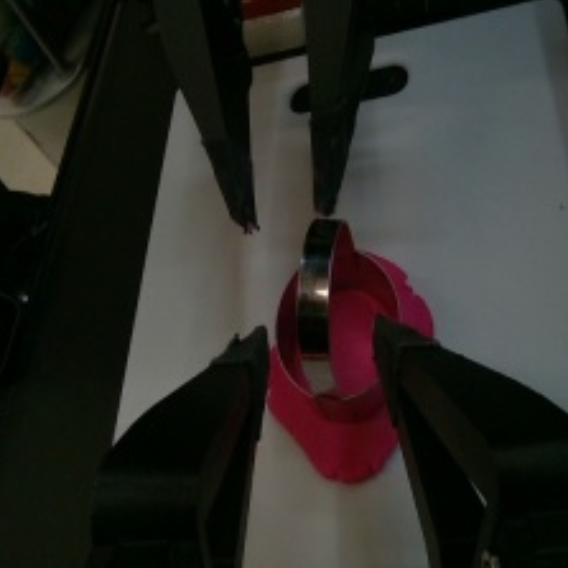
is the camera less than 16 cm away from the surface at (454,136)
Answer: Nope.
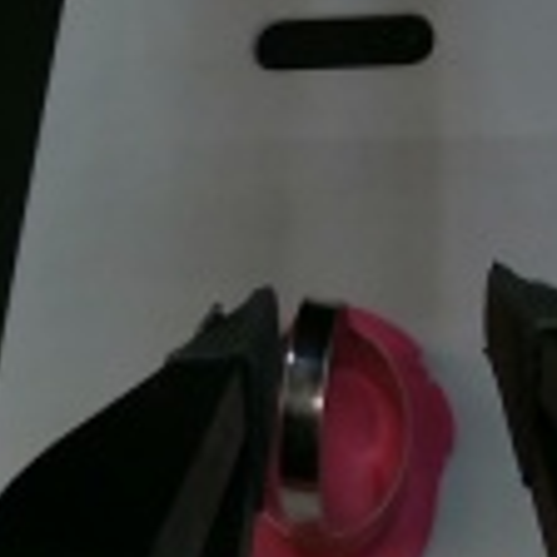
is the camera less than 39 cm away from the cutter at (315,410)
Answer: Yep.
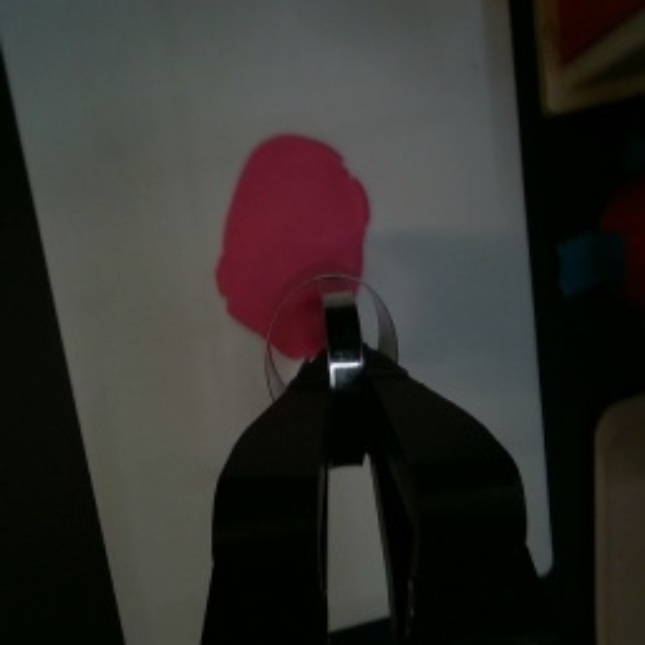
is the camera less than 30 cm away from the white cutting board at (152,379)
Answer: Yep.
